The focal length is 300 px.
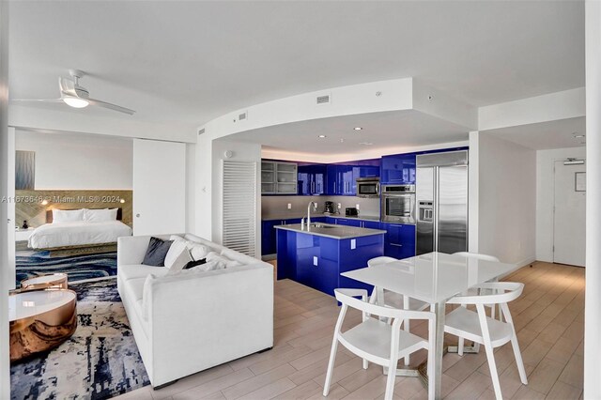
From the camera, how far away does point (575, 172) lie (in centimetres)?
574

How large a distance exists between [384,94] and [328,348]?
2.57 metres

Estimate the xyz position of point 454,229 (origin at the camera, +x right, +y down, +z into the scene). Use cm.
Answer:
(248, 48, 489)

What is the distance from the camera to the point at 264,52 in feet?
8.38

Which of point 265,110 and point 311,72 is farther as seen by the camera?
point 265,110

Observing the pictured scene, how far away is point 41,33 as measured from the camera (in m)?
2.28

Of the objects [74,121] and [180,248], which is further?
[74,121]

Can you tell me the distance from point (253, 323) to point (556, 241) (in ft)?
21.4

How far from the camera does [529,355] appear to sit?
8.79 ft

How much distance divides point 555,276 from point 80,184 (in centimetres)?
1014

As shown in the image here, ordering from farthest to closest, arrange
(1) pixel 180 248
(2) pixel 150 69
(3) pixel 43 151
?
(3) pixel 43 151 → (1) pixel 180 248 → (2) pixel 150 69

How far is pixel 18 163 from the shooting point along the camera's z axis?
6.67 metres

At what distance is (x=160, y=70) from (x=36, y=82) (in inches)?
59.5

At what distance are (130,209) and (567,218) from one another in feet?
32.8

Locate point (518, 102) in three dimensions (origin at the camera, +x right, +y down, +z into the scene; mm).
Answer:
(2776, -1236, 3854)

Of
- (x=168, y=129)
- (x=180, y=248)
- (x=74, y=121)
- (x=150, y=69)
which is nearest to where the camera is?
(x=150, y=69)

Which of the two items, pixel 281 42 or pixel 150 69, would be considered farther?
pixel 150 69

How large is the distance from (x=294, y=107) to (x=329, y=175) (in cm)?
419

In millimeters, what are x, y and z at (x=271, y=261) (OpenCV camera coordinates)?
(-611, 1311, 6461)

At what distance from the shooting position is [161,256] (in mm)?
3980

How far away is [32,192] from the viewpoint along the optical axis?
6.87 meters

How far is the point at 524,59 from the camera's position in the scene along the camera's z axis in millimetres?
2689

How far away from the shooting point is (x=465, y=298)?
6.89ft
